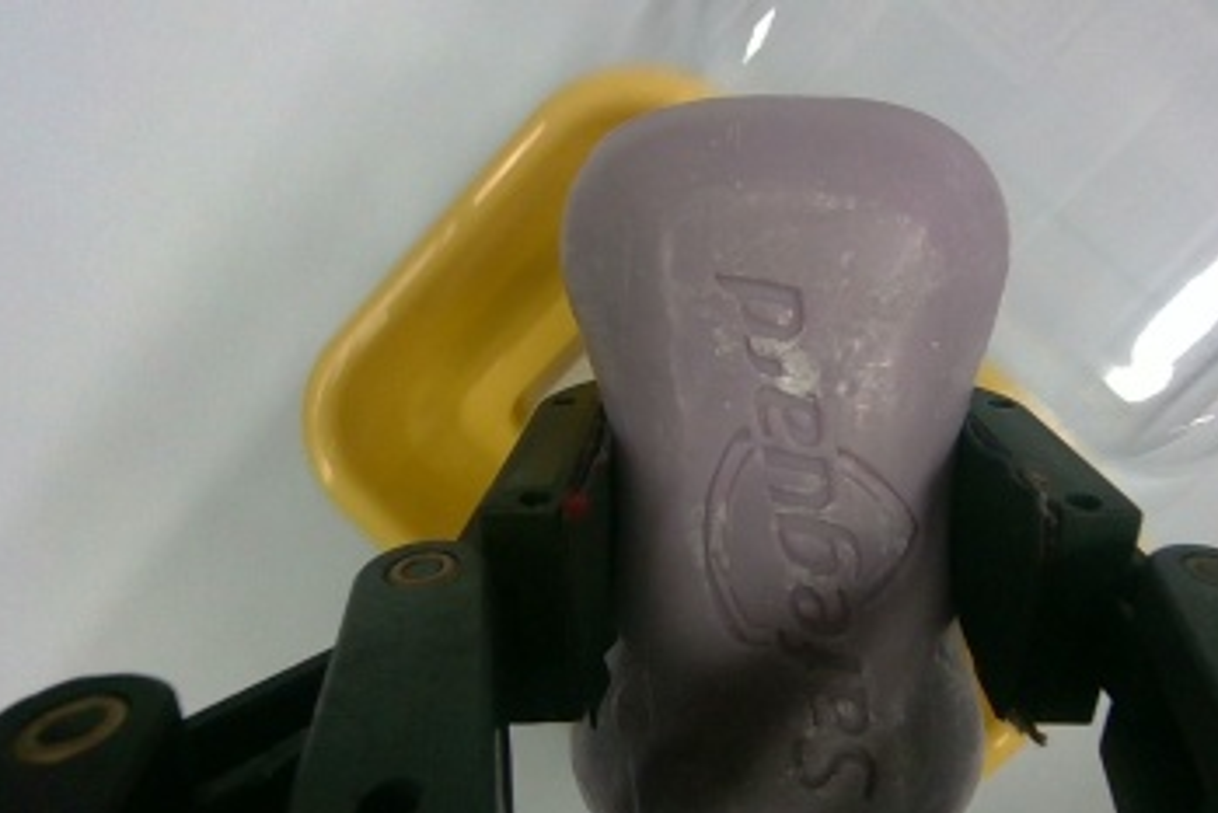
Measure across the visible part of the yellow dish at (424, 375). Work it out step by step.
Physical size ~ 8.8 cm
Edges: (342, 512), (644, 68)
Apparent size = sqrt((644 - 342)**2 + (512 - 68)**2) = 537 px
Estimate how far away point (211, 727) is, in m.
0.062
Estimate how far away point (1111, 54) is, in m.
0.146
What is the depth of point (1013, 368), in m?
0.153
